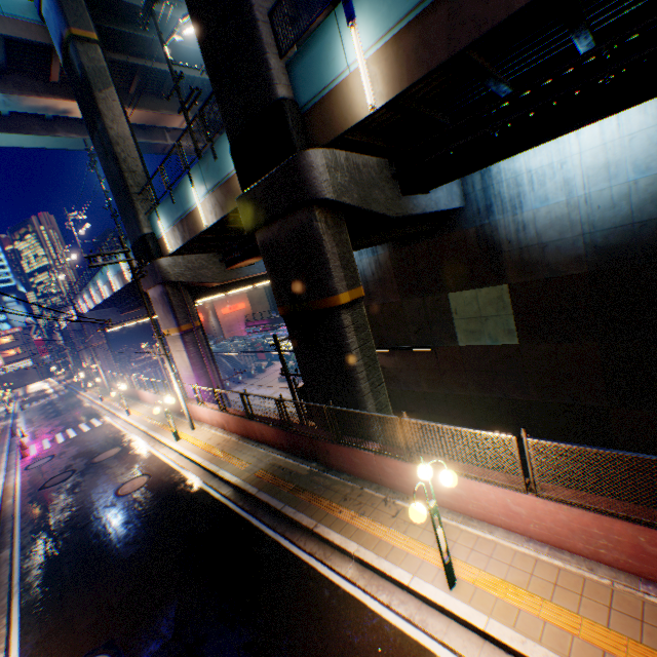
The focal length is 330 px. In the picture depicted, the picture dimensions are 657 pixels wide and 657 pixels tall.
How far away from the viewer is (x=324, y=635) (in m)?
5.82

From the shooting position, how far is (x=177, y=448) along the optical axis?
50.0 feet

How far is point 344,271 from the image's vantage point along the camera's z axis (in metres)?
10.4

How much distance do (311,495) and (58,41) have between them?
27697mm

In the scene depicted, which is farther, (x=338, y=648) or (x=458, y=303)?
(x=458, y=303)

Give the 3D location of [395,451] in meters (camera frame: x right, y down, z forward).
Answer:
(1.63, 2.98, 7.98)

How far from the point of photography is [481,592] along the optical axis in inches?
220

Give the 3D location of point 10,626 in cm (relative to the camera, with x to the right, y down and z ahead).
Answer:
(-774, 726, 800)

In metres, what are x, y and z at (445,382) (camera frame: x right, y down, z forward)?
(6.94, 3.21, 19.56)

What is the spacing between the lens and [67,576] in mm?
9180

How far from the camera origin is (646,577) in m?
5.07

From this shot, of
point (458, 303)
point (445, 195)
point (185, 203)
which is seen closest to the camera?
point (445, 195)

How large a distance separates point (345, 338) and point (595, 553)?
727cm

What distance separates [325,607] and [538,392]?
1440 centimetres

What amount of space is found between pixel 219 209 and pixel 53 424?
26872 millimetres

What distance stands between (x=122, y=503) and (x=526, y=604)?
42.6ft

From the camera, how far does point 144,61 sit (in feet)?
82.6

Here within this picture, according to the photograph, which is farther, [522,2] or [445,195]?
[445,195]

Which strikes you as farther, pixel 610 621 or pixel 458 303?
pixel 458 303

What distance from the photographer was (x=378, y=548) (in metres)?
7.00

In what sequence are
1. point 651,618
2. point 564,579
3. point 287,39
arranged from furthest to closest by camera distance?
point 287,39 > point 564,579 > point 651,618

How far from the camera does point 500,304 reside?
16.0 meters

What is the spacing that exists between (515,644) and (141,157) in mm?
26077
